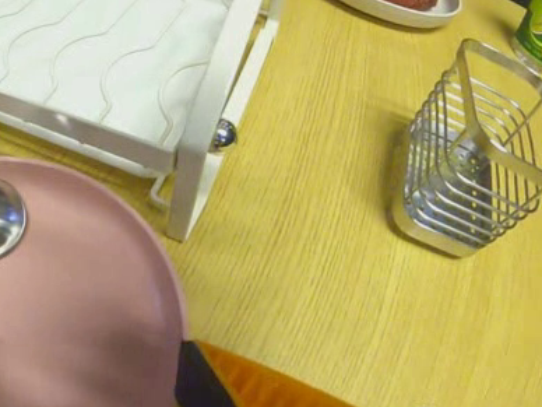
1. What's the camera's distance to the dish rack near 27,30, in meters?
0.310 meters
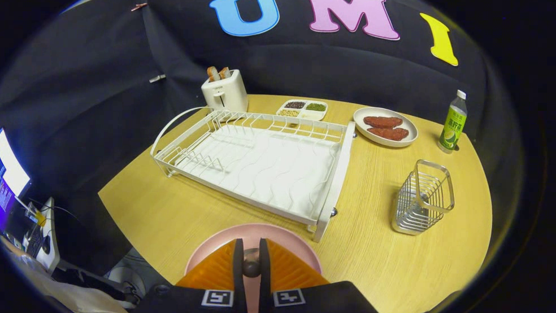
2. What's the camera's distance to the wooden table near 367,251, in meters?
0.226 meters
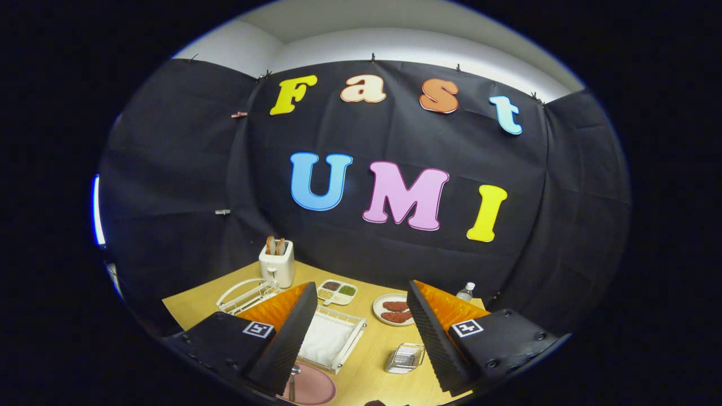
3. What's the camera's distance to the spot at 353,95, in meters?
0.777 meters
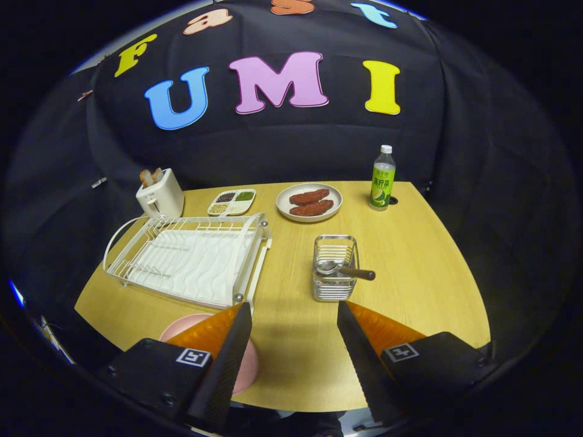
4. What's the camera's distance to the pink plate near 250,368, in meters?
0.222 meters
